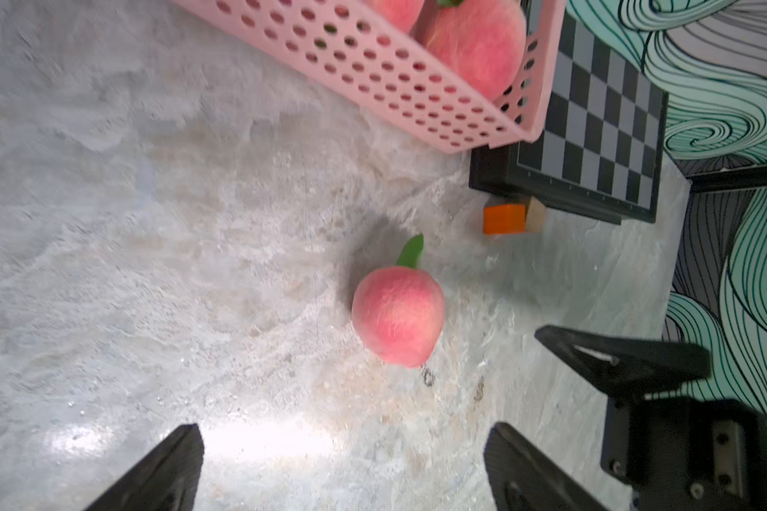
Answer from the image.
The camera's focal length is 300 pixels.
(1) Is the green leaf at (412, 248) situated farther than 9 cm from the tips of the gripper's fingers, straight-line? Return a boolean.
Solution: True
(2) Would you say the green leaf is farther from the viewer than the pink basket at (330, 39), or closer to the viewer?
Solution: farther
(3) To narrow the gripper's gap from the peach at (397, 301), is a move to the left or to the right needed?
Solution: right
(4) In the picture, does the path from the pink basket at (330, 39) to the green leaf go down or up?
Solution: down
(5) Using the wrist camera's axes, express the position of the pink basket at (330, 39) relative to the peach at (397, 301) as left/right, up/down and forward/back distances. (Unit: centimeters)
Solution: 5.0 left / 16.3 up / 3.1 back
